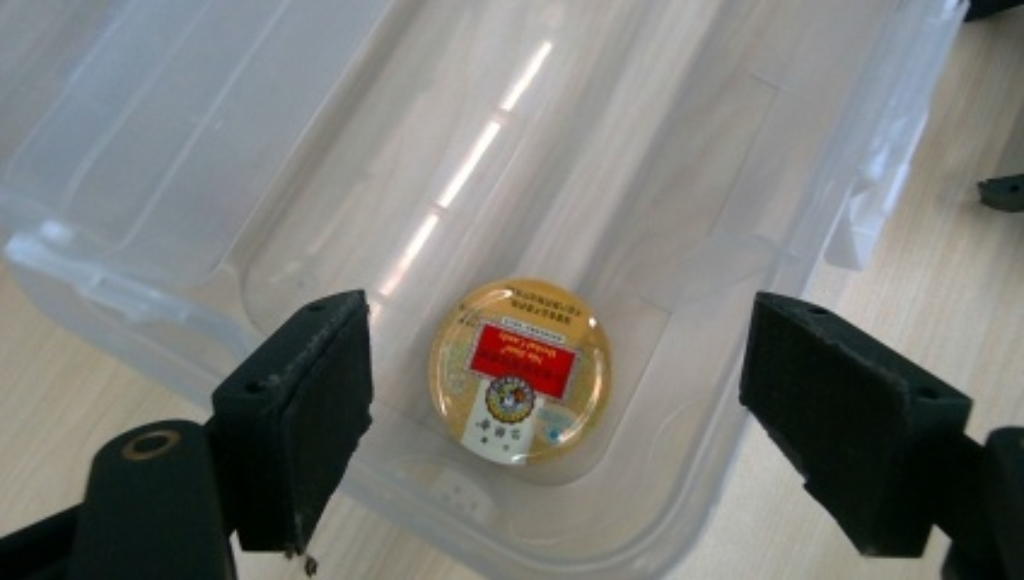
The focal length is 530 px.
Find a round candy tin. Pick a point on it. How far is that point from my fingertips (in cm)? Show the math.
Where the fingertips would meet: pixel (556, 325), depth ≈ 11.4 cm
Round candy tin: pixel (520, 358), depth ≈ 19.8 cm
Ahead = object depth − fingertip depth = 19.8 − 11.4 = 8.4 cm
Right of the fingertips ≈ -0.7 cm
Down from the fingertips ≈ 1.8 cm
Straight-line distance = √(ahead² + right² + down²) = √(8.4² + (-0.7)² + 1.8²) = 8.6 cm
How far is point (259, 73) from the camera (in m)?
0.252
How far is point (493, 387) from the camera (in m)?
0.196
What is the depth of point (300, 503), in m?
0.069
